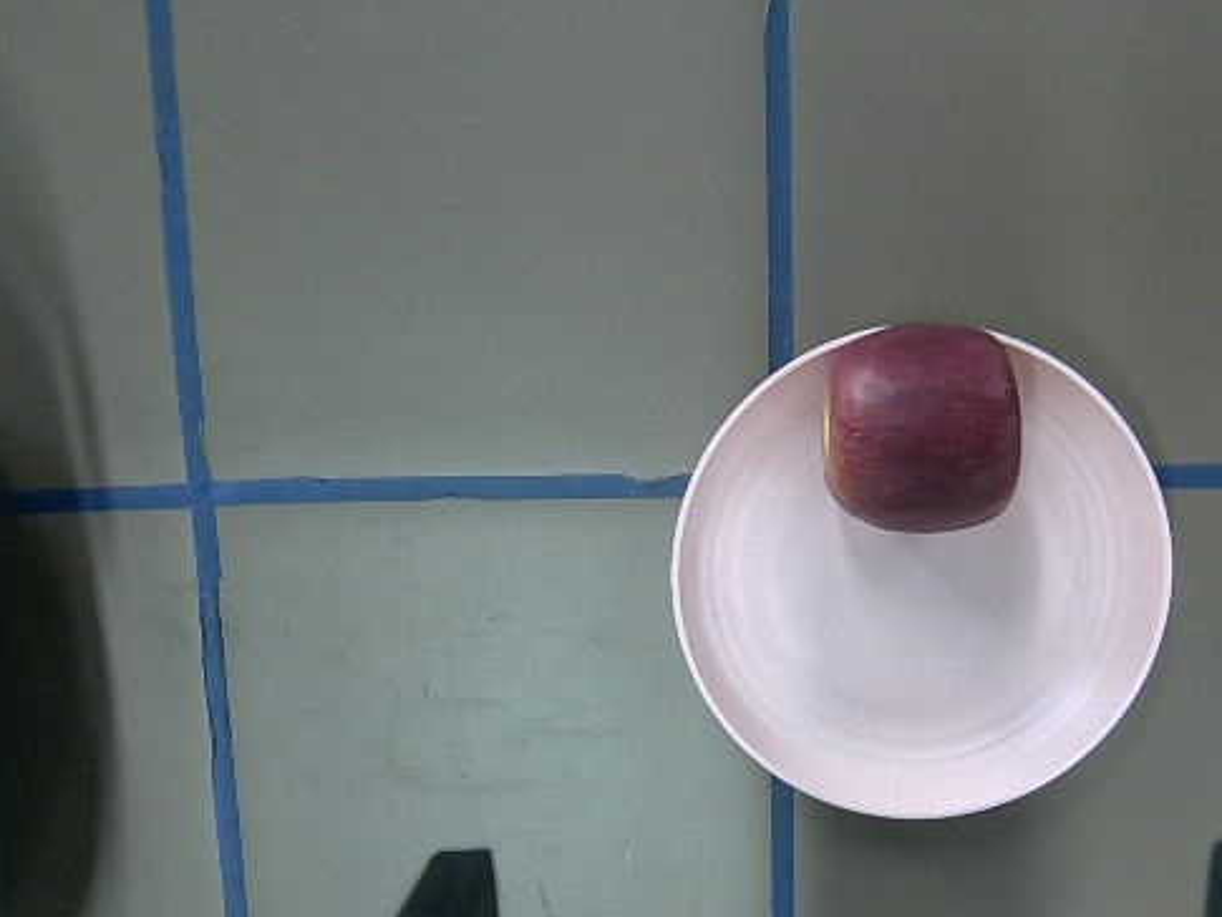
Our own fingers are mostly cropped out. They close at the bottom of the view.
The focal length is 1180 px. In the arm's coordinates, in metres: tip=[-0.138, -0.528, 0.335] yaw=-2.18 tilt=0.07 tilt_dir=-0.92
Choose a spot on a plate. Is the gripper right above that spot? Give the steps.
Plate: pixel (908, 673)
Spot straight below the gripper: (792, 578)
Error right in the picture ≈ 0.048 m
Error up in the picture ≈ -0.041 m
Picture right, in the arm's axes = (cos(yaw), sin(yaw)) = (cos(-2.18), sin(-2.18)) = (-0.572, -0.820)
Picture up, in the arm's axes = (-sin(yaw), cos(yaw)) = (0.820, -0.572)
Move = error right × picture right + error up × picture up = 0.048 × (-0.572, -0.820) + (-0.041) × (0.820, -0.572) = (-0.061, -0.016) m
Target = tip + move = (-0.138, -0.528) + (-0.061, -0.016) = (-0.199, -0.544) m
Distance to move = √((-0.061)² + (-0.016)²) = 0.063 m
Lined up (within 0.02 m)? 0.063 ≥ 0.02, so no
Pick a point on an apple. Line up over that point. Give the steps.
Apple: pixel (925, 414)
Spot straight below the gripper: (792, 578)
Error right in the picture ≈ 0.045 m
Error up in the picture ≈ 0.065 m
Picture right, in the arm's axes = (cos(yaw), sin(yaw)) = (cos(-2.18), sin(-2.18)) = (-0.572, -0.820)
Picture up, in the arm's axes = (-sin(yaw), cos(yaw)) = (0.820, -0.572)
Move = error right × picture right + error up × picture up = 0.045 × (-0.572, -0.820) + 0.065 × (0.820, -0.572) = (0.028, -0.074) m
Target = tip + move = (-0.138, -0.528) + (0.028, -0.074) = (-0.110, -0.602) m
Distance to move = √(0.028² + (-0.074)²) = 0.079 m
Lined up to begin with (within 0.02 m)? 0.079 ≥ 0.02, so no
